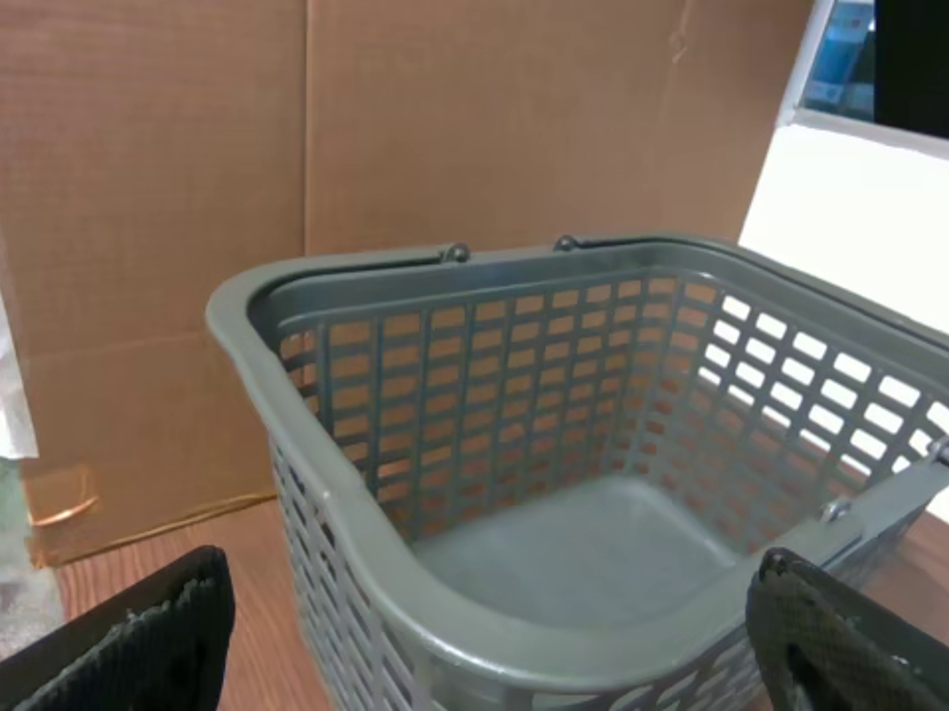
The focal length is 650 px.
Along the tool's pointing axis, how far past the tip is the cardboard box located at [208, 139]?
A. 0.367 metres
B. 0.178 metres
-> A
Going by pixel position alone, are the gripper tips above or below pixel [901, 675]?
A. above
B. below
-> A
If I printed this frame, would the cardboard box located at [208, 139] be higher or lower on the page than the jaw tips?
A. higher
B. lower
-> A
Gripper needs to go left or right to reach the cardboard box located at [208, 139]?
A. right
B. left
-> B
